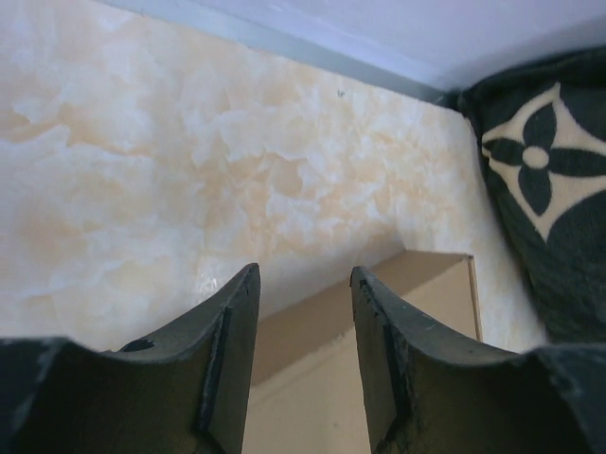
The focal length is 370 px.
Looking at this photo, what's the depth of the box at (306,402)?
0.187 m
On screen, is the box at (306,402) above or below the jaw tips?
below
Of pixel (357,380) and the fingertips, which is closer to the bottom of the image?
pixel (357,380)
